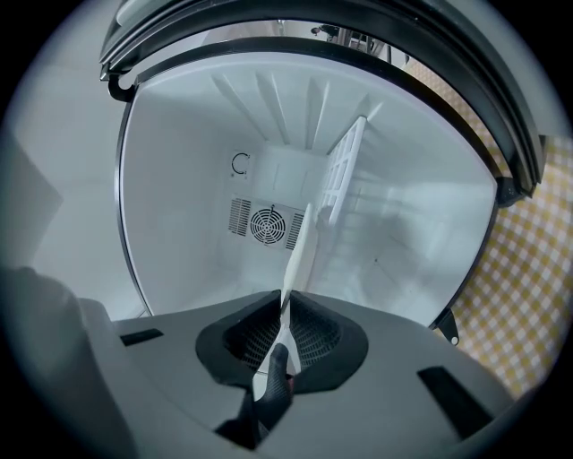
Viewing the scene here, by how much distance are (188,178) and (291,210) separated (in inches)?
8.06

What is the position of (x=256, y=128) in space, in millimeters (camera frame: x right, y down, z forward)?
(-47, -152, 180)

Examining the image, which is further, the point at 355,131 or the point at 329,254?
the point at 329,254

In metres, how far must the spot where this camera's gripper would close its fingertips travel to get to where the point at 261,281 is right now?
0.268

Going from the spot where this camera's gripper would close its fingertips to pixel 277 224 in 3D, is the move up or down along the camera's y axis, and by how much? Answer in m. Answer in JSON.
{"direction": "up", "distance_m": 0.059}

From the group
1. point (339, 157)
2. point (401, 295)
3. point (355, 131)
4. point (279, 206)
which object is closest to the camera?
point (355, 131)

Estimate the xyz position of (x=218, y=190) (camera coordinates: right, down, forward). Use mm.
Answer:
(-156, -83, 284)

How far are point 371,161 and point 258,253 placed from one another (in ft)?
0.992

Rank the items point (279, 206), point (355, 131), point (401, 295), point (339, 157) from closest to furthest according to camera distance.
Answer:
point (355, 131)
point (339, 157)
point (401, 295)
point (279, 206)

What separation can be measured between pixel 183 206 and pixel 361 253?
0.381 meters

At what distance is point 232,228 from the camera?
0.317 metres

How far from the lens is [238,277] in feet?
1.146

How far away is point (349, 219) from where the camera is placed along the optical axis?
0.917 ft

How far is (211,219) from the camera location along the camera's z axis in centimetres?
29.5

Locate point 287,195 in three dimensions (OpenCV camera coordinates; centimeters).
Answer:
(0.2, -6.6, 28.1)

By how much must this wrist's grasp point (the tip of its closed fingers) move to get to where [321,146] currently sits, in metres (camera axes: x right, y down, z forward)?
(0.064, -0.183, 0.090)

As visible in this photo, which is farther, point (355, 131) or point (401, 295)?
point (401, 295)

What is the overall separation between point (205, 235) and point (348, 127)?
0.326 m

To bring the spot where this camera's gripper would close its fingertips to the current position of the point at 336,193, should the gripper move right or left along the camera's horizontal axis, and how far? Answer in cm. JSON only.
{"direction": "right", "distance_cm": 5.4}

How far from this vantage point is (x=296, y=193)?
27.7 cm

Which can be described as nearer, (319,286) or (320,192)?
(320,192)

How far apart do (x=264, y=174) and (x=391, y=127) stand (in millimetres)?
235

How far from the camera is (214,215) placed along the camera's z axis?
30.1 cm

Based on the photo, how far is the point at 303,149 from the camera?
9.28 inches

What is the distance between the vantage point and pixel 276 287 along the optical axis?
1.145 feet

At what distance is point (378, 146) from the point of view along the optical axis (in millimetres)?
128

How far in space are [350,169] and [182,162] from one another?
0.761ft
